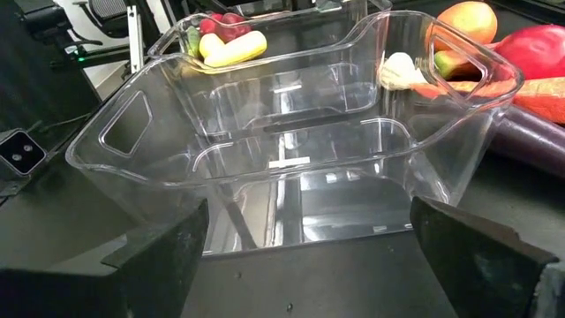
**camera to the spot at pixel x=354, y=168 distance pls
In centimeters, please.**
16.4 centimeters

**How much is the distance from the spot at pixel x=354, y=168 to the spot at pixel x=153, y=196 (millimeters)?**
124 millimeters

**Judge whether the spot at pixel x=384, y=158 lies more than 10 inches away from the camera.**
no

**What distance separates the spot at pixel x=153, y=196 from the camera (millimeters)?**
178 millimeters

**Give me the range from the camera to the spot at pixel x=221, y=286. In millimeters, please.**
204 millimeters

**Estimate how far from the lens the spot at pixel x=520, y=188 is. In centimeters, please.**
22.5 centimeters

